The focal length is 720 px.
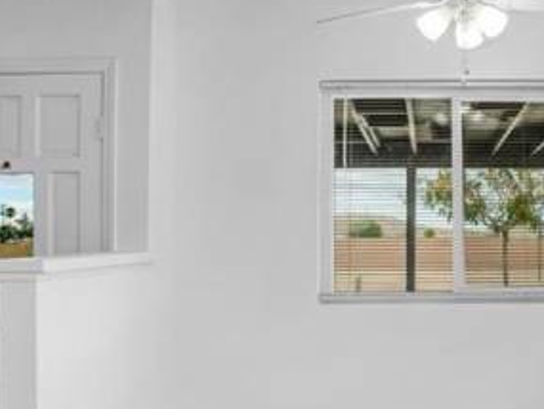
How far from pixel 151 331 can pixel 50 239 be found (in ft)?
2.32

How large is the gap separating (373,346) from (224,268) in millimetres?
889

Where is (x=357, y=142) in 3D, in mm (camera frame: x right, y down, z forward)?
(481, -339, 3957)

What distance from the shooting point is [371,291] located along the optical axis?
3880 millimetres

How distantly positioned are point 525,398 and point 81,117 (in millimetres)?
2693

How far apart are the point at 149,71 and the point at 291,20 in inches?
30.1

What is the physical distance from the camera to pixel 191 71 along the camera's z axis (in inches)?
159

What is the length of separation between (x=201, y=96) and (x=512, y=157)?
1.69m

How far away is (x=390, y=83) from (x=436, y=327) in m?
1.34

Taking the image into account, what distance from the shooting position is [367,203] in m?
3.93

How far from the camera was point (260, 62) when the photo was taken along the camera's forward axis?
3.97m

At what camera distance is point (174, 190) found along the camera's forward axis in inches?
159

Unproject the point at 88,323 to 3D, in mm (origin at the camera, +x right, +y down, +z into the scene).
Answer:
(-712, 495, 3198)

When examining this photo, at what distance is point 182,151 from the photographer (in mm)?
4034

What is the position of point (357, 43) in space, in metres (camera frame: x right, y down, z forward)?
(0.47, -0.86, 3.88)

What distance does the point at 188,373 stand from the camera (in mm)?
3979

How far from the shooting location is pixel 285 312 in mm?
3889

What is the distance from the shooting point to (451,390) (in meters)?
3.67
